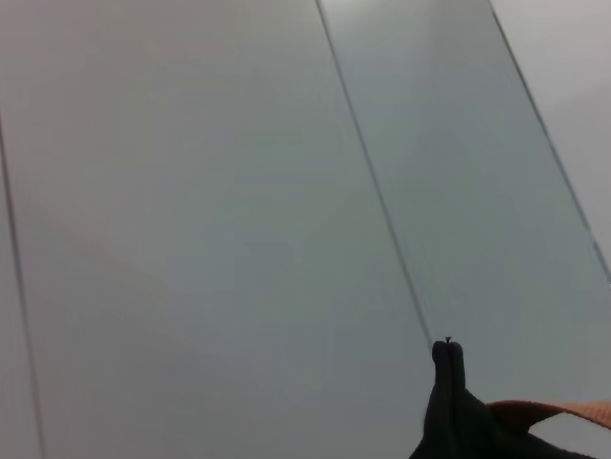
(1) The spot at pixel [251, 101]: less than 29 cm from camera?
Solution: No
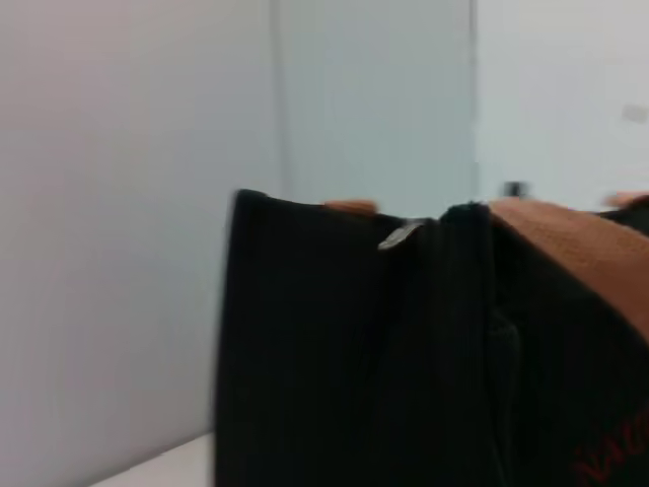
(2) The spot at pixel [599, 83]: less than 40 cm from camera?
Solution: No
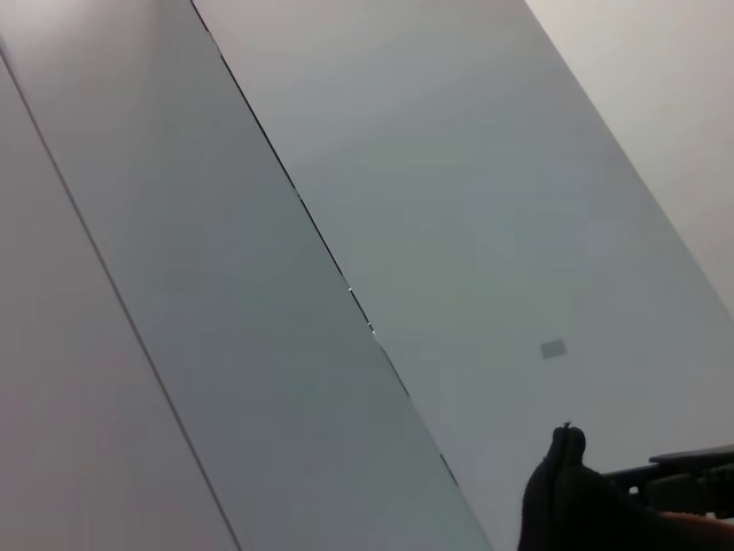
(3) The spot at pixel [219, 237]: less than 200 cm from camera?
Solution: Yes
